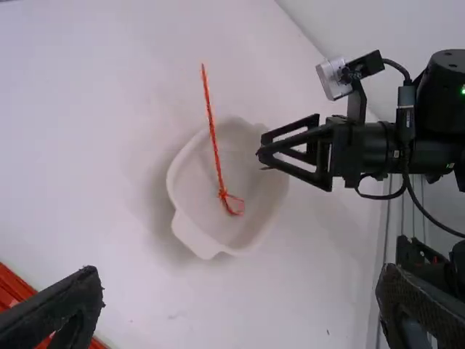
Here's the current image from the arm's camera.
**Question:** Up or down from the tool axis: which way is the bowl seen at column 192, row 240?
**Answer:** Down.

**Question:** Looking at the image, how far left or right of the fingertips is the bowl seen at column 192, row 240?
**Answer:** Left 0.048 metres.

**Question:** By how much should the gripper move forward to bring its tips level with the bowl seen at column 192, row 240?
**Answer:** 0.164 metres.

